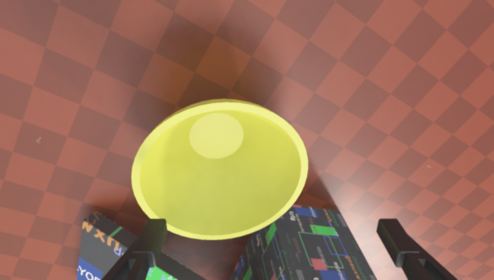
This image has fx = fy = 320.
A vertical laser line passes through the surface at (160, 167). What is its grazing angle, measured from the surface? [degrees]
Approx. 31°
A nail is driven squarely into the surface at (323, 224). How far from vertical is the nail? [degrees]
Approx. 90°
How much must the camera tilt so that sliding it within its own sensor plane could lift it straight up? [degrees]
Approx. 55°
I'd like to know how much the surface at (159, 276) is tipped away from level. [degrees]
Approx. 32°
